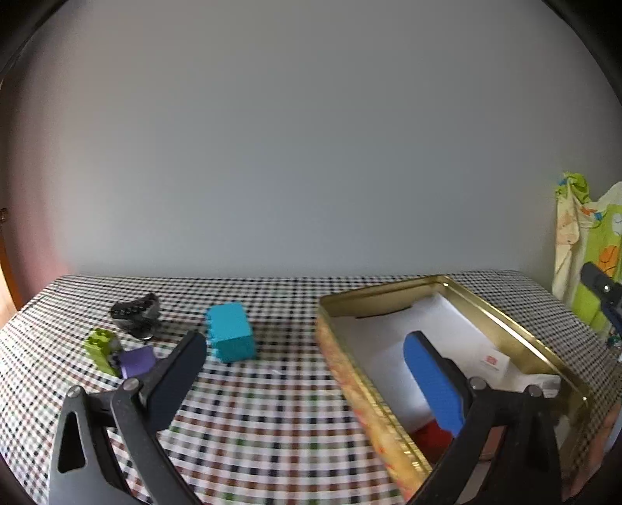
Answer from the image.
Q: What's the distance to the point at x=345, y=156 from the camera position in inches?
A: 13.2 inches
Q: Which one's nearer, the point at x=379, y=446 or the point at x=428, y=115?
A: The point at x=379, y=446
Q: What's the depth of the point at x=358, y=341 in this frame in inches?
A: 9.4 inches
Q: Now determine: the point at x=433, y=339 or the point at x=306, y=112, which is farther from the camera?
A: The point at x=306, y=112
